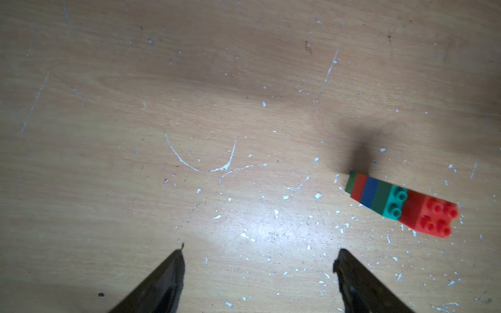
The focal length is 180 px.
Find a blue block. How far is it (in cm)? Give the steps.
Pixel: (371, 184)
Edges: (364, 205), (374, 178)
Apparent size = √((374 − 364)² + (205 − 178)²) = 29 px
Physical size ≈ 3.1 cm
Distance = focal length × physical size ÷ apparent size = 180 × 3.1 ÷ 29 = 19.2 cm
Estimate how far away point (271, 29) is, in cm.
23.5
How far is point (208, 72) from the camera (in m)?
0.236
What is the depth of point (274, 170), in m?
0.259
